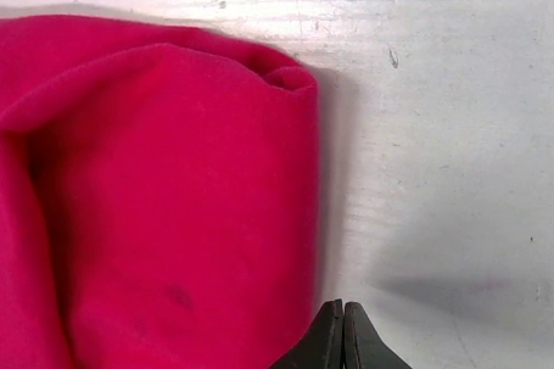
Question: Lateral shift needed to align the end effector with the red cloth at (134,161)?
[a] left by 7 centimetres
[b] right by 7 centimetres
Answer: a

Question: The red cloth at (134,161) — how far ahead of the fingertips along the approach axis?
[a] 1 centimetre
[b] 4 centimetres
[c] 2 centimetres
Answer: b

